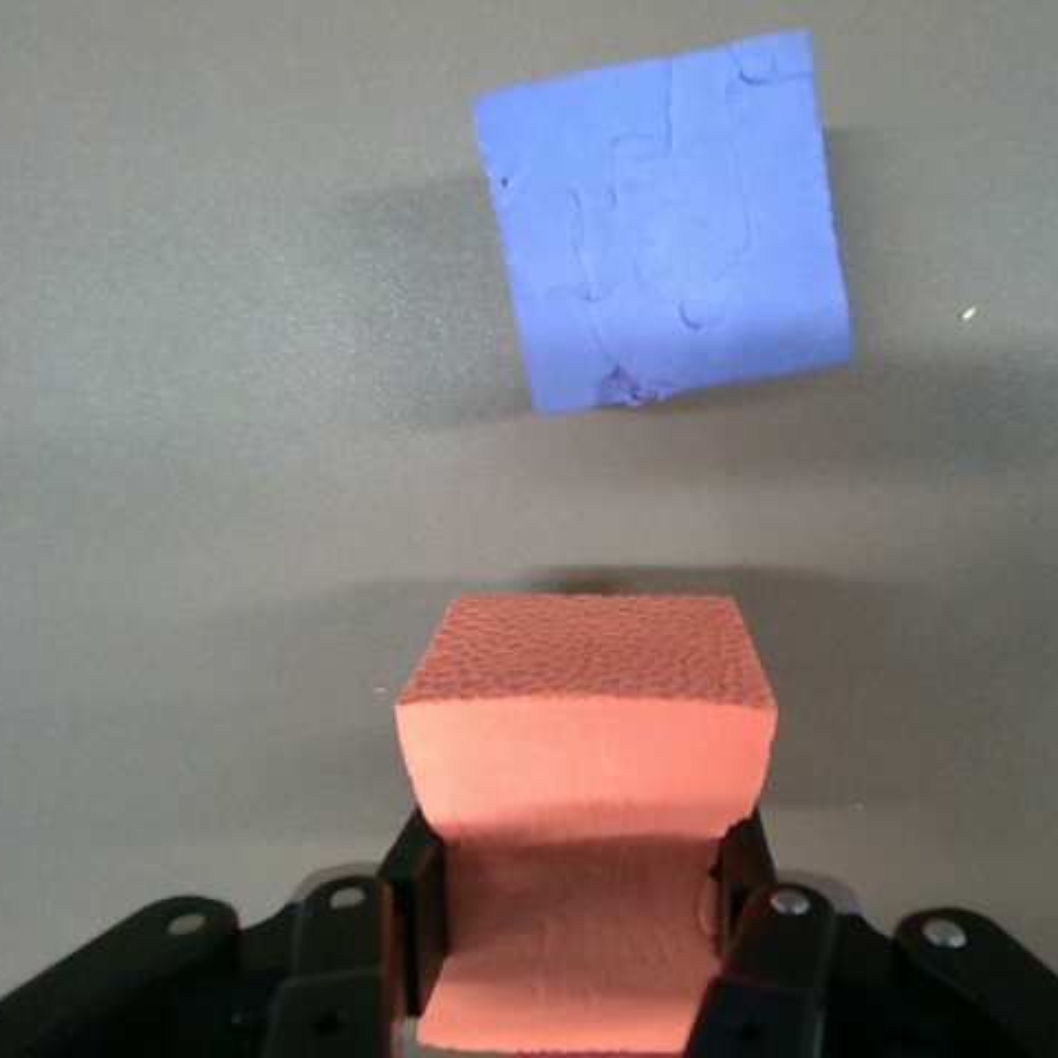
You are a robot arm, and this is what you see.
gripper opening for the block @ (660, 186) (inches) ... 2.3
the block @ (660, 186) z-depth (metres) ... 0.151
